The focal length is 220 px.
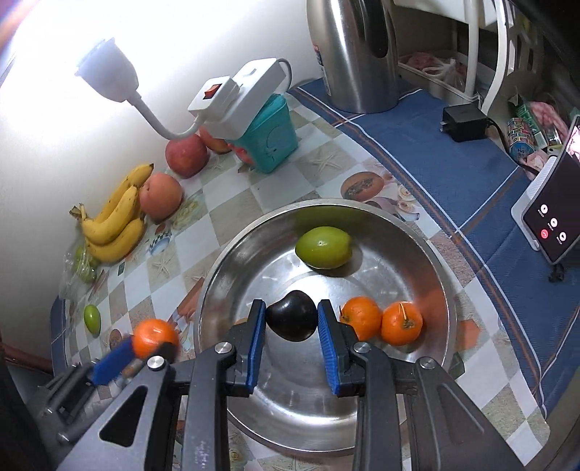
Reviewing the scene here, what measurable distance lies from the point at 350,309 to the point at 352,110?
29.8 cm

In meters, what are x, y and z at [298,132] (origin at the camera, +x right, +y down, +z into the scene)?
(0.016, -0.178, 0.307)

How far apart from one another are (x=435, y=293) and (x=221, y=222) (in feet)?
0.83

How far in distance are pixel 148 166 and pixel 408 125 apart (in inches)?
16.72

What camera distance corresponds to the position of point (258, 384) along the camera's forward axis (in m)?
0.19

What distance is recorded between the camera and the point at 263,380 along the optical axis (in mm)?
190

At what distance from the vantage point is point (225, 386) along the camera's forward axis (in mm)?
64

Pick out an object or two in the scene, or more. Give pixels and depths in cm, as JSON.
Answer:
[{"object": "dark plum", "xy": [292, 315], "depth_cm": 11.8}, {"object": "steel bowl", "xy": [232, 268], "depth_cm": 22.4}, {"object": "green fruit", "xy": [323, 247], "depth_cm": 19.1}]

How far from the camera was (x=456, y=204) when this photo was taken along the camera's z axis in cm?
19.3

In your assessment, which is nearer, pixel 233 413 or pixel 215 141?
pixel 233 413

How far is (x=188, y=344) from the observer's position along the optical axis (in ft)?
0.75

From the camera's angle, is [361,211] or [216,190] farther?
[216,190]

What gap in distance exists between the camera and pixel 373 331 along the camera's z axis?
0.16 m

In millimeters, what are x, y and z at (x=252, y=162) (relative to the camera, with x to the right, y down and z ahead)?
(-49, -115, 278)

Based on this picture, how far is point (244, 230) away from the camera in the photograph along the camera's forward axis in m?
0.22

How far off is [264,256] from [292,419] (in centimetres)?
16.9

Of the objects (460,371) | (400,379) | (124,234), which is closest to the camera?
(400,379)

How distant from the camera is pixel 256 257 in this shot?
0.759 feet
